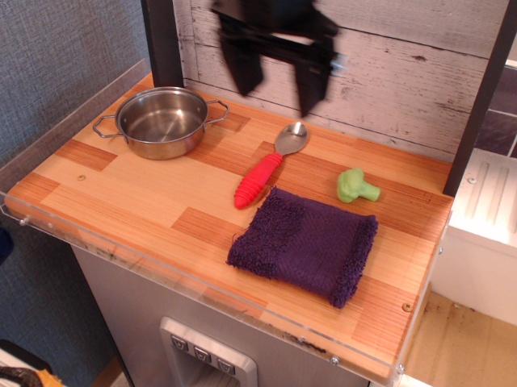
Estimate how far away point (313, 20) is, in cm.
29.6
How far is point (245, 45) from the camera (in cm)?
33.8
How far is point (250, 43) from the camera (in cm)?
33.3
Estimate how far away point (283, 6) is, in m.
0.293
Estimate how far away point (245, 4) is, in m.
0.298
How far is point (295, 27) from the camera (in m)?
0.295
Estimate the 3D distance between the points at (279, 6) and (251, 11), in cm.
1.9
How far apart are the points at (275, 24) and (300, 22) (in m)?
0.015
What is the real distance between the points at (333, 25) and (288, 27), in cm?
2.7
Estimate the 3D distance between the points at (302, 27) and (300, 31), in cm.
0.3
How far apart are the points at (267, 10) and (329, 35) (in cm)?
4.0
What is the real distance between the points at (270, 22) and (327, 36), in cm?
3.8
